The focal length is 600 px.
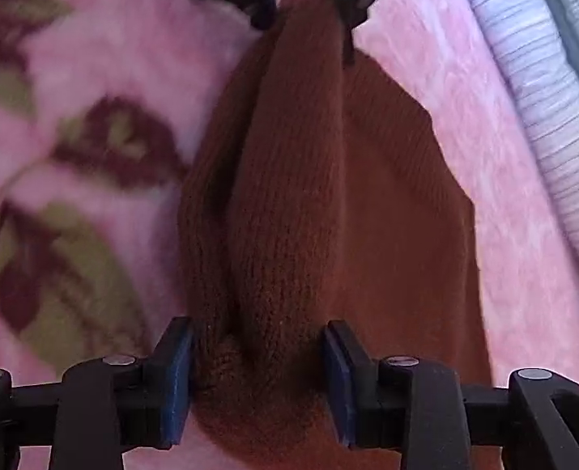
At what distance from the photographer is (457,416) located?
82 mm

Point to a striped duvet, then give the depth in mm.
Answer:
(572, 84), 800 mm

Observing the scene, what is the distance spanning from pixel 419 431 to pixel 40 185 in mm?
160

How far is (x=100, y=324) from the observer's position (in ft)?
0.644

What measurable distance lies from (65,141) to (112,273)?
5.0 cm

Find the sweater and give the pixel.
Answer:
[329, 213]

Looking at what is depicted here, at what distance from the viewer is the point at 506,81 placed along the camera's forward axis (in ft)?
2.589

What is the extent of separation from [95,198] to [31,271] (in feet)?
0.129

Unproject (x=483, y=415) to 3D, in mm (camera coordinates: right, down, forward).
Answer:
(32, 30, 92)

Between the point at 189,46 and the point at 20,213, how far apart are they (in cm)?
12.9

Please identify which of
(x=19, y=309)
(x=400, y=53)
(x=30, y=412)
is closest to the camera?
(x=30, y=412)

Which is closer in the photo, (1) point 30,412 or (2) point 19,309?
(1) point 30,412

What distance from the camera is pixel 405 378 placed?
0.099m

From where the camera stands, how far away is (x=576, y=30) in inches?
32.34

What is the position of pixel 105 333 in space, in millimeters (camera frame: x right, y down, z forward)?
(-62, 34, 196)

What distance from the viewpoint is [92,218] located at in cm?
20.6

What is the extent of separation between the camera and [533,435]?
2.99 inches

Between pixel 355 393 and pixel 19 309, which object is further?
pixel 19 309

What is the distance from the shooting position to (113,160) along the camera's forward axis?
0.221 m
